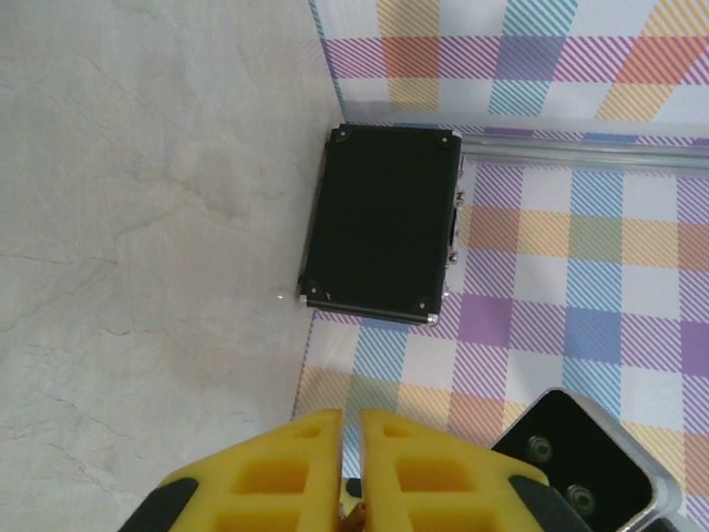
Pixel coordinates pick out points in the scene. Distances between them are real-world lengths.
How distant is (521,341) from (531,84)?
42.5 centimetres

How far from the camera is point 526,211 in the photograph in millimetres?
815

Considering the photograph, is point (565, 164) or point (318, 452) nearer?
point (318, 452)

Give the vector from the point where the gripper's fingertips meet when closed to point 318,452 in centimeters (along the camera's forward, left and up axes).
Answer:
(-2.2, 0.6, 0.5)

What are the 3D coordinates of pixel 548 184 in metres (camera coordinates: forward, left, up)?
(0.823, -0.382, 0.158)

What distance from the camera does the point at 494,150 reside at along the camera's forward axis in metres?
0.836

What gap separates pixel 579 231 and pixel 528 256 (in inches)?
4.07

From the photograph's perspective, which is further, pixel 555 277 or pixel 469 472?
pixel 555 277

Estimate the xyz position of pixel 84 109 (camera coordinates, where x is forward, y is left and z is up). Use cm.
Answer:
(25.6, 15.7, 9.4)

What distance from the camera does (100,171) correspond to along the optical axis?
273mm

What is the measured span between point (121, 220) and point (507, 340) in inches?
25.44

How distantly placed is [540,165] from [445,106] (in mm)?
220

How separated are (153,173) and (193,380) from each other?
7.79 inches

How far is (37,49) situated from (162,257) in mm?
160

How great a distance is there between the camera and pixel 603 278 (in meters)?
0.751

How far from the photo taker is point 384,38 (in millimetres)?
654

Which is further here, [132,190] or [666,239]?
[666,239]

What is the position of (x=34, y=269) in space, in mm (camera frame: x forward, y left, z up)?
(238, 173, -1)

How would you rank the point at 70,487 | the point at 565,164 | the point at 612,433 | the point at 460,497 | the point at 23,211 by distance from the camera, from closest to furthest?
1. the point at 460,497
2. the point at 612,433
3. the point at 23,211
4. the point at 70,487
5. the point at 565,164

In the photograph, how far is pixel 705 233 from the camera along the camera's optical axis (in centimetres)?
74.1

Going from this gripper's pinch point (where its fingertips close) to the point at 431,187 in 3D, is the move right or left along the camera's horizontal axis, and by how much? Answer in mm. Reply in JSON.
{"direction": "right", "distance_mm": 122}

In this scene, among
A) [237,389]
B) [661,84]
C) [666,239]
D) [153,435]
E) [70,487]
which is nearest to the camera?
[70,487]

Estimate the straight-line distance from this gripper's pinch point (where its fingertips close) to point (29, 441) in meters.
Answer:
0.250

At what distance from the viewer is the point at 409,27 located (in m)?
0.628

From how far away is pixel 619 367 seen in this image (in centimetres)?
70.3

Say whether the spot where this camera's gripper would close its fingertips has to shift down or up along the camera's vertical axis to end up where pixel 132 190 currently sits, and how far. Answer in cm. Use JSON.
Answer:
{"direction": "up", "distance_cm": 8.9}

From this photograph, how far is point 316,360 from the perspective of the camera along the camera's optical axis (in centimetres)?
79.9
